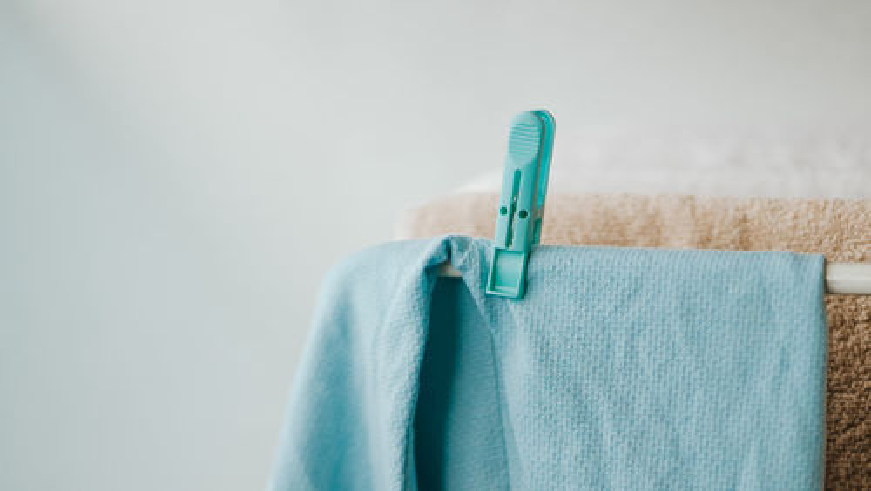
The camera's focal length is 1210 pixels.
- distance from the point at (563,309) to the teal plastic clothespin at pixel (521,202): 45 mm
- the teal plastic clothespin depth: 482 mm
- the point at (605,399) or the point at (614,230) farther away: the point at (614,230)
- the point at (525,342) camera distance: 485 mm
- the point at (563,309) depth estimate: 479 mm
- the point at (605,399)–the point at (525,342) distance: 39 mm
